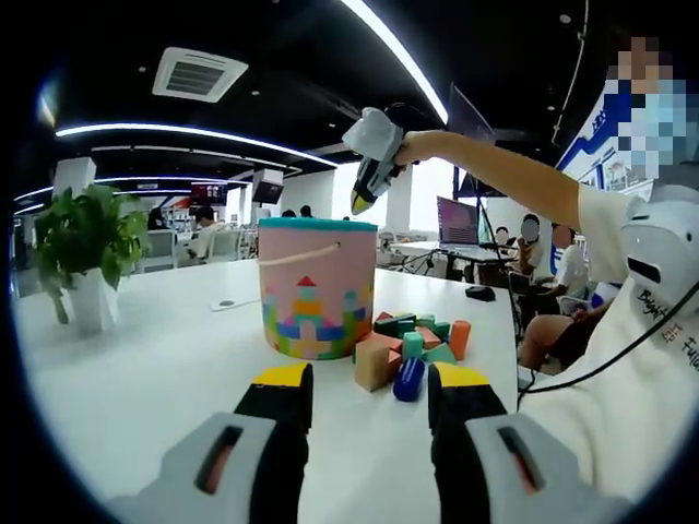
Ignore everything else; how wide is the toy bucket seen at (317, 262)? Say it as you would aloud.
seven inches
